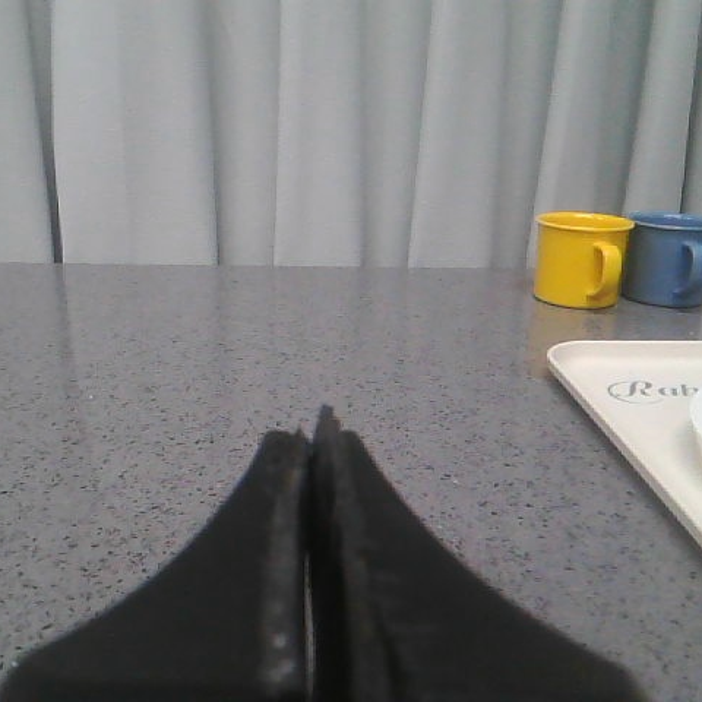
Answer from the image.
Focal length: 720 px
### Quick check: width of the yellow mug? (in m) Number only.
0.070

